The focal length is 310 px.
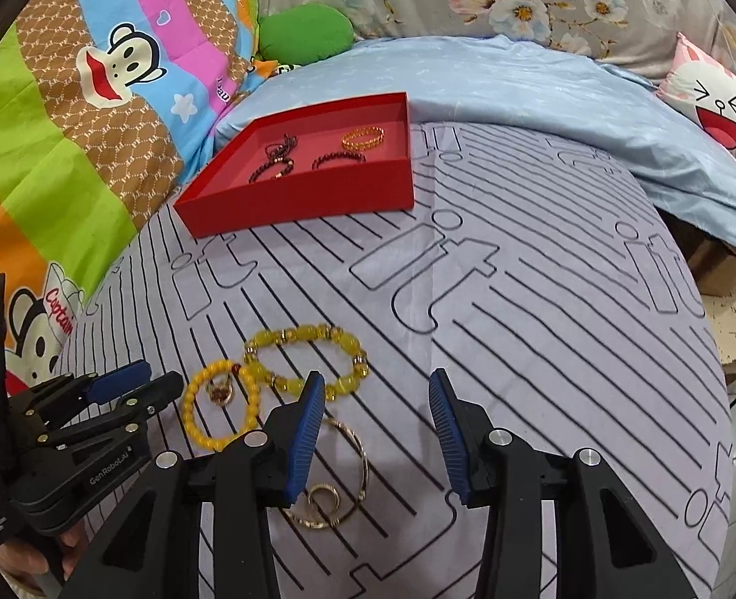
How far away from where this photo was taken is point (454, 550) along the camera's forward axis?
10.8 cm

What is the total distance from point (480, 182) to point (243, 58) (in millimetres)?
726

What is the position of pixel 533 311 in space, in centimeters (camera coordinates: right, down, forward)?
(10.6, 0.8, 17.9)

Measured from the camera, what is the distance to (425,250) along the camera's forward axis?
0.747ft

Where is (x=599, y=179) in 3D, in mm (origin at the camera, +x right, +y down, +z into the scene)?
(262, -139, 260)

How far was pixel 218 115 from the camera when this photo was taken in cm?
49.7

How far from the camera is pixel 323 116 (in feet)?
1.323

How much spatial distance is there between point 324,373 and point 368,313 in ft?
0.160

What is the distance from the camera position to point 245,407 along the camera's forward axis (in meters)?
0.176

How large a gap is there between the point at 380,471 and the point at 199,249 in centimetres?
27.7

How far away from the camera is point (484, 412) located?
89 mm

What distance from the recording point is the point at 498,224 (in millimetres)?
233

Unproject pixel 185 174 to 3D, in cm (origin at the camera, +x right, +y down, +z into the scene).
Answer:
(-32.7, -22.3, 44.9)

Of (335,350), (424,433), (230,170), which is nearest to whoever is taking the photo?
(424,433)

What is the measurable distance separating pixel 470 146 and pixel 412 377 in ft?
0.964

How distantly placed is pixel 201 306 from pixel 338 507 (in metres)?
0.192

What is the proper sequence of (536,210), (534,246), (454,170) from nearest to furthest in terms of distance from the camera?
(534,246), (536,210), (454,170)

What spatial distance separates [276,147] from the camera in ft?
1.358

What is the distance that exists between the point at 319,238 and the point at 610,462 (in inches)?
10.43

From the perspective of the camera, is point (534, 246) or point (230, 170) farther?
point (230, 170)

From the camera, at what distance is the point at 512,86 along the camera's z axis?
40.1cm

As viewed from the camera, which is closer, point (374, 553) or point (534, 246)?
point (374, 553)

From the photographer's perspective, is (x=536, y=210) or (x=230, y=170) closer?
(x=536, y=210)
